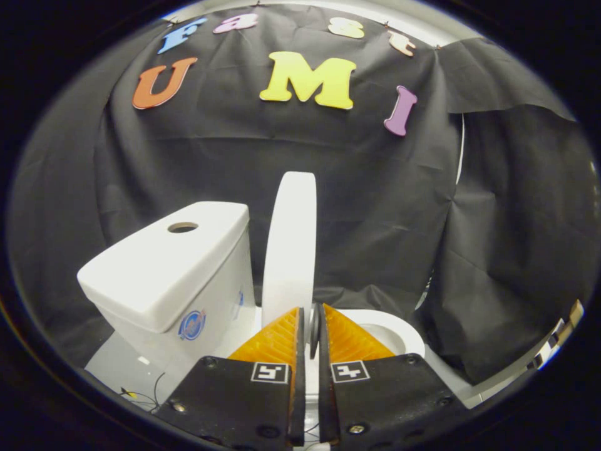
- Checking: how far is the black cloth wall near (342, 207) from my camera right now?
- Estimated at 940 millimetres.
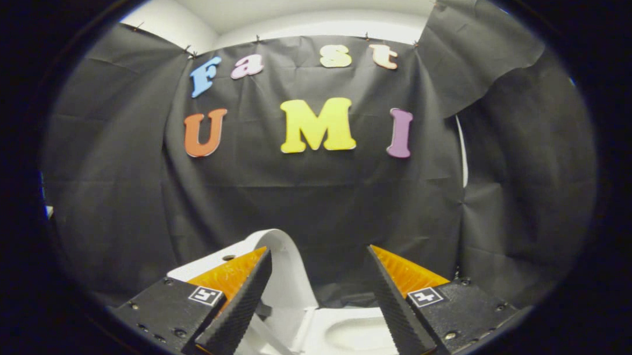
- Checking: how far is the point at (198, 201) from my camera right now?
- Estimated at 931 millimetres.
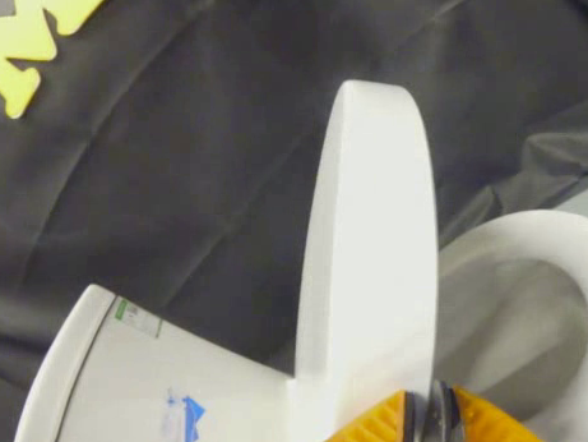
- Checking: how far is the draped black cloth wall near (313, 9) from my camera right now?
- Estimated at 769 millimetres.
